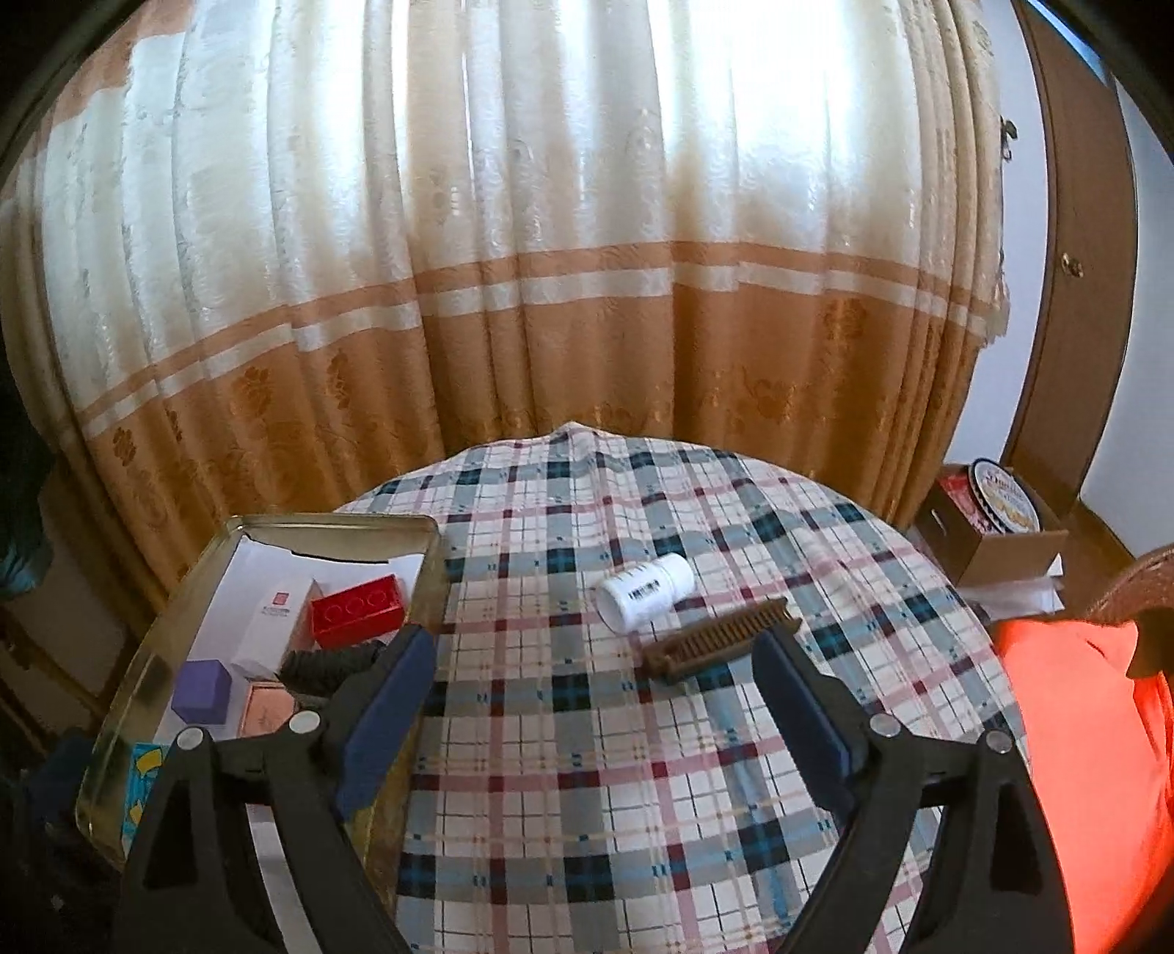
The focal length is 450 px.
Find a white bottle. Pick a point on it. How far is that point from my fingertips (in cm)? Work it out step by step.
Where the fingertips would meet: at (595, 629), depth ≈ 12.9 cm
White bottle: at (646, 591), depth ≈ 25.3 cm
Forward = object depth - fingertip depth = 25.3 - 12.9 = 12.4 cm
Right of the fingertips ≈ 3.0 cm
Down from the fingertips ≈ 1.2 cm
Total distance = √(forward² + right² + down²) = √(12.4² + 3.0² + 1.2²) = 12.8 cm
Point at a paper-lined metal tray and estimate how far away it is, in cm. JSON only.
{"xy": [368, 538], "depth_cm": 30.2}
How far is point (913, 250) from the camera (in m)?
0.46
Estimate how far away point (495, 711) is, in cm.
22.8
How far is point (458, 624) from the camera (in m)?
0.28
